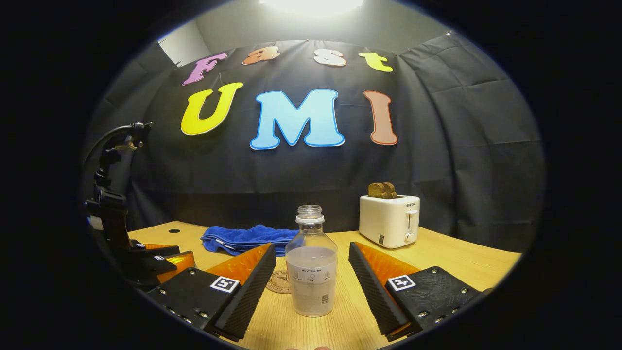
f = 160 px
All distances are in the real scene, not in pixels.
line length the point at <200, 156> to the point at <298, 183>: 42 centimetres.
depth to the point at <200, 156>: 50 centimetres.
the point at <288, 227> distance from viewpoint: 52 centimetres.
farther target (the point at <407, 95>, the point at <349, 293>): The point at <407, 95>.
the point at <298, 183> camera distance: 52 centimetres.
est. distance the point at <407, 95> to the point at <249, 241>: 100 centimetres.
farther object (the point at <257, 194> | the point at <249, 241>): The point at <257, 194>.
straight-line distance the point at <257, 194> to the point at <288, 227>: 17 centimetres.
